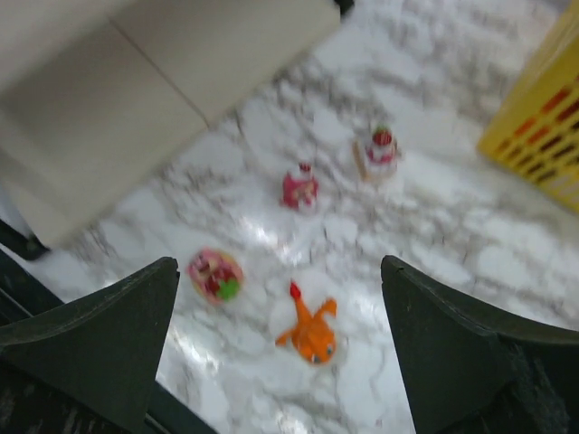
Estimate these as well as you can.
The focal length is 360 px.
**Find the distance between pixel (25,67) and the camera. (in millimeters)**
I'd say 226 millimeters.

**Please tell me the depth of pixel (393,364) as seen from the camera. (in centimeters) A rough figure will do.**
That's 39 centimeters.

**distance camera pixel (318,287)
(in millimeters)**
It's 406 millimeters away.

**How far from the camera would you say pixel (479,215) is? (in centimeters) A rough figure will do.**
Close to 43 centimeters.

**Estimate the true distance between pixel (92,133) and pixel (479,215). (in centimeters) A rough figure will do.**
approx 48 centimeters

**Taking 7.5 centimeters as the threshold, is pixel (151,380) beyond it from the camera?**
yes

